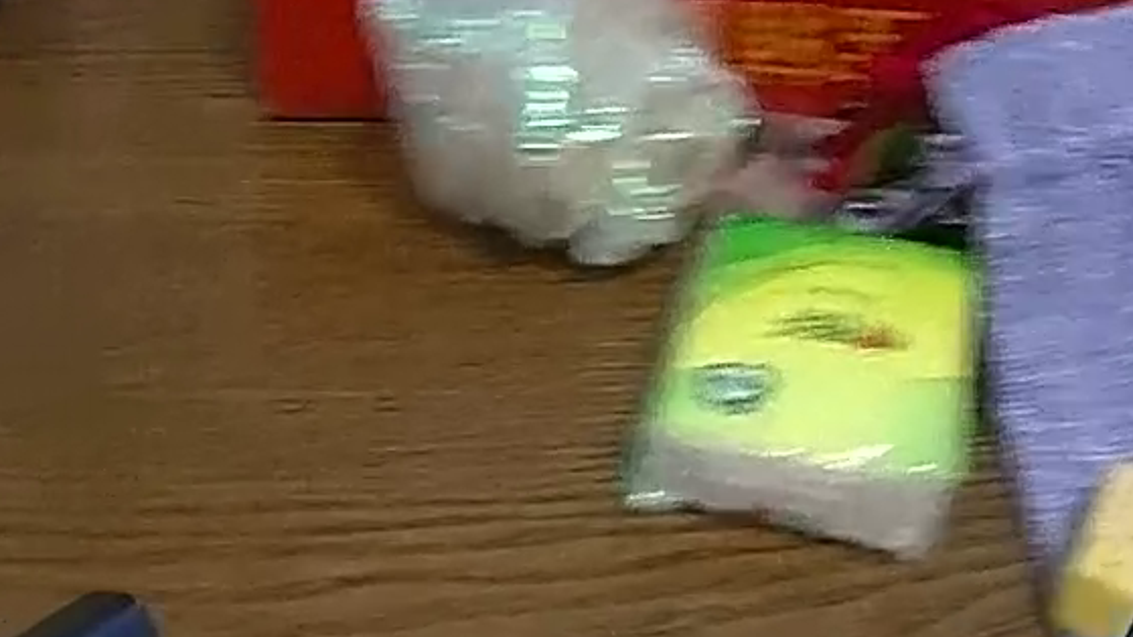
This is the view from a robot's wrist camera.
To reach the green packet at pixel 817,358 from the image centre, should the gripper move away from or towards the image's left edge?
Answer: away from
To push the green packet at pixel 817,358 out of the shot without it ever being centred, should the camera turn left or right?
Answer: left
